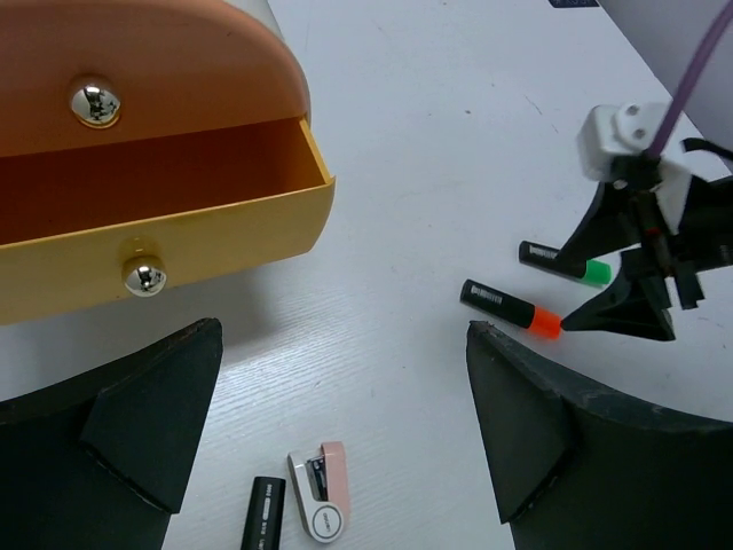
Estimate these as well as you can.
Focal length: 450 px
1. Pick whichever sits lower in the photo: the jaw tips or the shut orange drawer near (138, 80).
the jaw tips
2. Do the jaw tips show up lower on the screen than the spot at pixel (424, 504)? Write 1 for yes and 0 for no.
0
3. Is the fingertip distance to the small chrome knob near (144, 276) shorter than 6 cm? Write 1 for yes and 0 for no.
0
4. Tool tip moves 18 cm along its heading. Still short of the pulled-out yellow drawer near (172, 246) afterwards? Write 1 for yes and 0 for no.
0
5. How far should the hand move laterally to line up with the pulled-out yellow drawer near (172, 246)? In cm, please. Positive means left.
9.6
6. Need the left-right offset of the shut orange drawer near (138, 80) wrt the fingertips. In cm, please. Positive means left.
9.4
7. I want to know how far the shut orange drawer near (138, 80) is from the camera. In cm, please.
20.0
